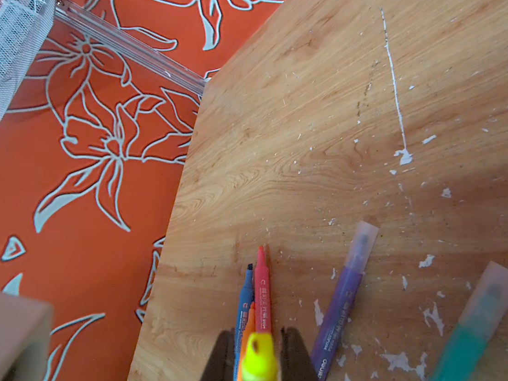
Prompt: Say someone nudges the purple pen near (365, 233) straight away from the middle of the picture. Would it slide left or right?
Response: right

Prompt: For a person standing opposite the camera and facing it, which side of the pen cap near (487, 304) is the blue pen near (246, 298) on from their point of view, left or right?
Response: right

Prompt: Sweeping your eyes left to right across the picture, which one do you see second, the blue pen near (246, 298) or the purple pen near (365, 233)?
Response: the purple pen

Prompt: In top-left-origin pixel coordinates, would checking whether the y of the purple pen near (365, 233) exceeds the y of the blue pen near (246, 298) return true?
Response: no

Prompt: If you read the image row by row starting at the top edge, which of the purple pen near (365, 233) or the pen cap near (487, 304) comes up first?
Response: the purple pen

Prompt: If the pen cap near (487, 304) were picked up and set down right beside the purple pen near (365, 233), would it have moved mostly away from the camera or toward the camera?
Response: away from the camera

